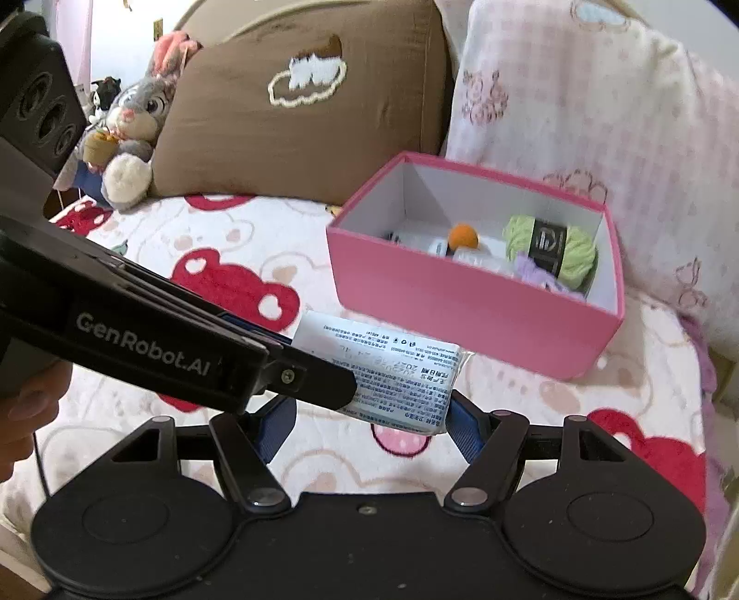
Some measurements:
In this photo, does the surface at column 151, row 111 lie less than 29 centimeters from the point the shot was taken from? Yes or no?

No

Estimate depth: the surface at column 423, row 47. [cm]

That's 35.4 centimeters.

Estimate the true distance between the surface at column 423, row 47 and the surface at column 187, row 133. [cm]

About 47.8 centimeters, straight-line.

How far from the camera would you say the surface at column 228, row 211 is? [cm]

Roughly 55.9 centimeters from the viewpoint.

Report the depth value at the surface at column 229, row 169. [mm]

Somewhere near 552 millimeters.

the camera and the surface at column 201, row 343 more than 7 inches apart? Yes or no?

No

